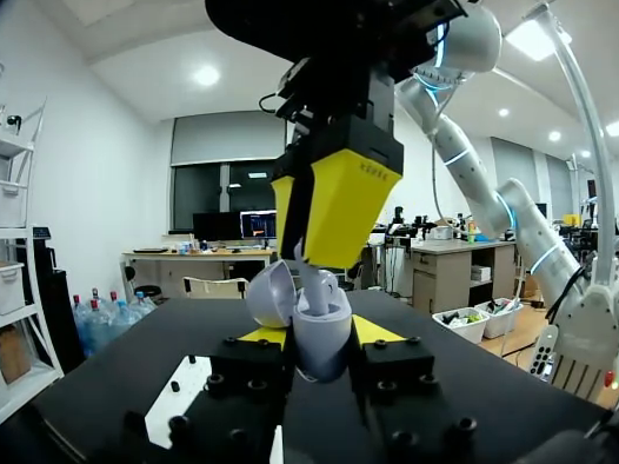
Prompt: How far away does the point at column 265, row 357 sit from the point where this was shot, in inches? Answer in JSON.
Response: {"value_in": 2.8}

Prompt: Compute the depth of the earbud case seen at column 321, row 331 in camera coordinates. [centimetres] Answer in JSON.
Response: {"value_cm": 8.3}

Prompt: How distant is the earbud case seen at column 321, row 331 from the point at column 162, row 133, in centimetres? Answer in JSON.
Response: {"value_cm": 364.4}

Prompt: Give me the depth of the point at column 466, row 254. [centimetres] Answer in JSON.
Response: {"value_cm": 167.5}

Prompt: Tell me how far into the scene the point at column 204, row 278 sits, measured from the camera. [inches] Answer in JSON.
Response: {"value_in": 108.8}

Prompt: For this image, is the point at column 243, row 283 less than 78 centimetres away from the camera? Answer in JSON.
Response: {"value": false}

